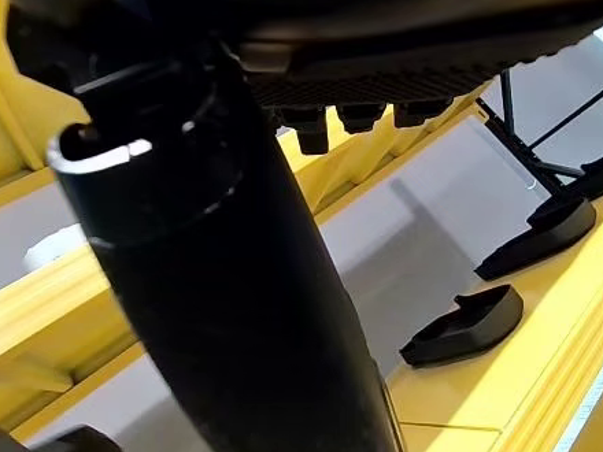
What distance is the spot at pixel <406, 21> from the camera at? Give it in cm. Roughly 5.1 cm from the viewpoint.
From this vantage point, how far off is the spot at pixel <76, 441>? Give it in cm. The camera is 14.6 cm from the spot at pixel <76, 441>.
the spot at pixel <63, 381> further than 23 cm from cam yes
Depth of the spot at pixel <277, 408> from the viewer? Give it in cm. Maybe 7.1 cm.
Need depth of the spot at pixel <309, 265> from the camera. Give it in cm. It's roughly 6.7 cm from the lens.
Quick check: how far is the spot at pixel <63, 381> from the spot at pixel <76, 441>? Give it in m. Roughly 0.362 m.
